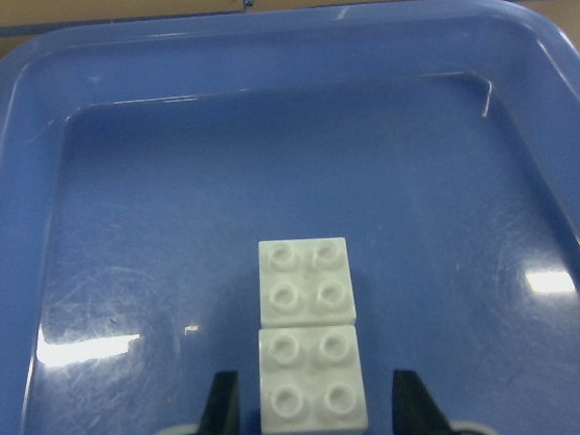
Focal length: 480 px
Input: How far back from the lens is point [273, 37]? Reply in plain English.
Output: Relative to the camera, point [273, 37] sits at a depth of 23.5 cm.
Input: How far is point [346, 369] from where the picture was taken? Reply in plain English.
Output: The distance from the camera to point [346, 369] is 15.3 cm.
Input: In terms of distance from the camera, does point [504, 37] exceed point [114, 216]?
Output: Yes
Input: Give me the depth of point [529, 75]. Reply in plain English.
Output: Measured from the camera, point [529, 75] is 23.3 cm away.
